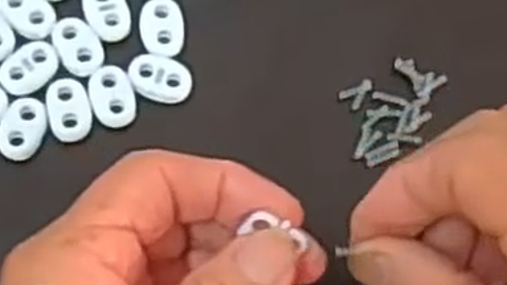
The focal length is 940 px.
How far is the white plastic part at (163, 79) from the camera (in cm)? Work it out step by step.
Edges: (129, 79), (192, 79)
Physical size ≈ 2.2 cm
Size in pixels = 192 - 129 = 63 px
Depth = focal length · physical size / size in pixels = 940 · 2.2 / 63 = 32.8 cm
